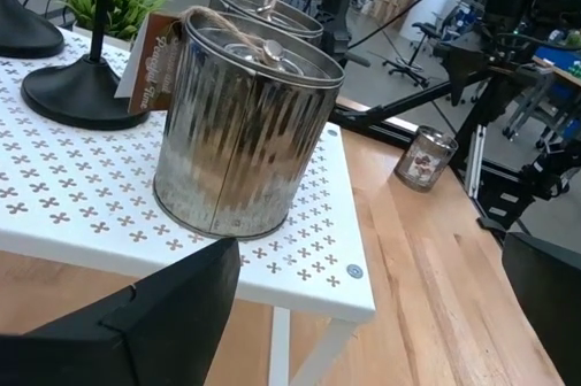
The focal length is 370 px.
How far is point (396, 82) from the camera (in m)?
3.887
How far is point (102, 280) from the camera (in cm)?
29.2
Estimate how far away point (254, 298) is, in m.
0.178
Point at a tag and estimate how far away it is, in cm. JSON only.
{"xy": [145, 86], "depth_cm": 17.9}
